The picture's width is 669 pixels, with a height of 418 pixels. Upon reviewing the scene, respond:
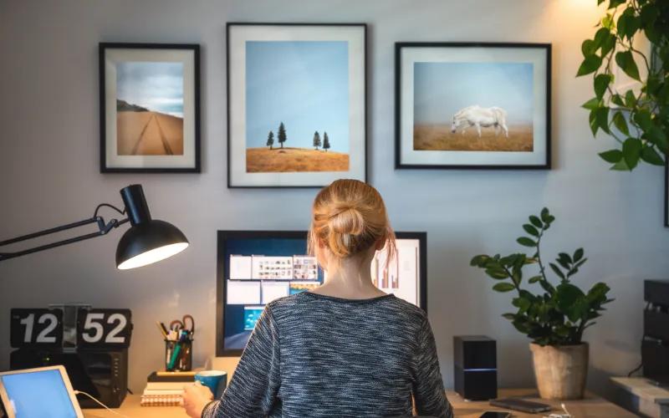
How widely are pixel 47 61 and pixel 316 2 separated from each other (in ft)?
3.07

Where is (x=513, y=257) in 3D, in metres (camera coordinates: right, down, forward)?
(0.55, 0.15, 2.19)

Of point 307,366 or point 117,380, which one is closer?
point 307,366

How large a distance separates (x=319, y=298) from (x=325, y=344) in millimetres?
92

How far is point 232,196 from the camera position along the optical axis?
243 centimetres

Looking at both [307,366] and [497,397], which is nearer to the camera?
[307,366]

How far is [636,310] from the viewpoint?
2533 mm

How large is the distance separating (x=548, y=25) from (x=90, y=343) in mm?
1853

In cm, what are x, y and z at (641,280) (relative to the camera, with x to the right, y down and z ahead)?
(109, 25, 253)

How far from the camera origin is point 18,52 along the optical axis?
240 cm

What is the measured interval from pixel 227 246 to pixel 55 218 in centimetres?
65

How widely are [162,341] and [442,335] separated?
96cm

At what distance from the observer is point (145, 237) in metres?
1.77

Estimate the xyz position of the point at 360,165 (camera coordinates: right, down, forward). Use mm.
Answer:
(87, -147, 2424)

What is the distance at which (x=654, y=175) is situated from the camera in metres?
2.53

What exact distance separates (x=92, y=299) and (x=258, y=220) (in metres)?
0.62

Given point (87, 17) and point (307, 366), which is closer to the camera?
point (307, 366)

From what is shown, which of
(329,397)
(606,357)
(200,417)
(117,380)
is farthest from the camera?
(606,357)

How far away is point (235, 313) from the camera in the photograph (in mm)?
2207

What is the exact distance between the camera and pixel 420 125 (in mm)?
2443

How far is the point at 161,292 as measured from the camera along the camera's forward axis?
242 centimetres

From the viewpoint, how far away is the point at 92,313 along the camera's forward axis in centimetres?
217

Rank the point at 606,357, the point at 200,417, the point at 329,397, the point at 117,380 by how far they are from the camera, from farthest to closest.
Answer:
the point at 606,357 > the point at 117,380 > the point at 200,417 > the point at 329,397
